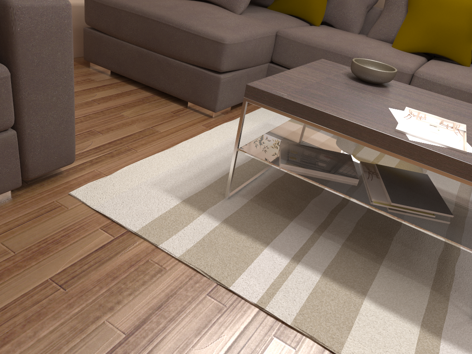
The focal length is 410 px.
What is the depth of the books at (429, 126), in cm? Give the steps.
Edges: (391, 112), (466, 135)
Physical size ≈ 29.6 cm
Size in pixels = √((466 − 391)² + (135 − 112)²) = 78 px
Depth = focal length × physical size / size in pixels = 410 × 29.6 / 78 = 155.6 cm
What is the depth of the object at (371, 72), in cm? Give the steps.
Edges: (350, 66), (394, 76)
Physical size ≈ 22.4 cm
Size in pixels = √((394 − 350)² + (76 − 66)²) = 45 px
Depth = focal length × physical size / size in pixels = 410 × 22.4 / 45 = 204.1 cm
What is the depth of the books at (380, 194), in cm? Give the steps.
Edges: (362, 162), (430, 216)
Physical size ≈ 36.9 cm
Size in pixels = √((430 − 362)² + (216 − 162)²) = 87 px
Depth = focal length × physical size / size in pixels = 410 × 36.9 / 87 = 173.9 cm
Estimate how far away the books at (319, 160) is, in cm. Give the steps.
Edges: (279, 154), (356, 171)
Physical size ≈ 34.6 cm
Size in pixels = √((356 − 279)² + (171 − 154)²) = 79 px
Depth = focal length × physical size / size in pixels = 410 × 34.6 / 79 = 179.6 cm
